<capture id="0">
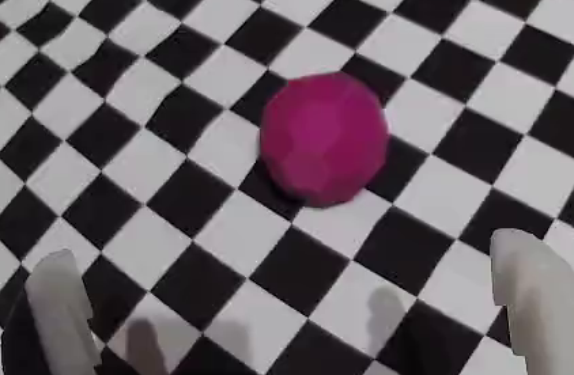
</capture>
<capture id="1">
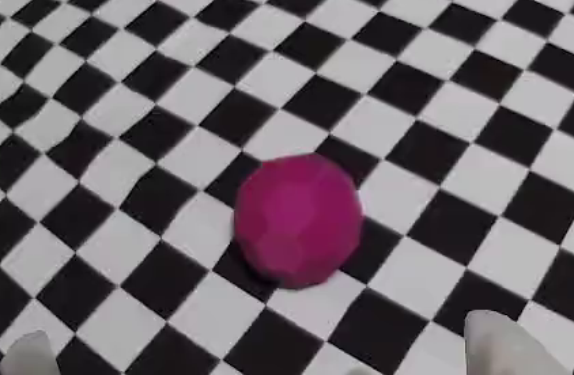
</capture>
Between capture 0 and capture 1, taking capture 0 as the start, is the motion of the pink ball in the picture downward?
yes
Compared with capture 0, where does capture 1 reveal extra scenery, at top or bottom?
top
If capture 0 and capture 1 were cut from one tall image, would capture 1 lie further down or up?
up
